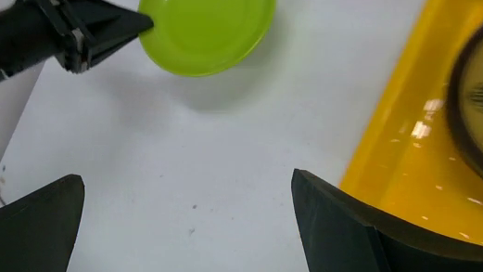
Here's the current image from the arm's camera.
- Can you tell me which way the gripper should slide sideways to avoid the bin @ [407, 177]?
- left
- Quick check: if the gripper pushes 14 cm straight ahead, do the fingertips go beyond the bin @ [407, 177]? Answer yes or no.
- yes
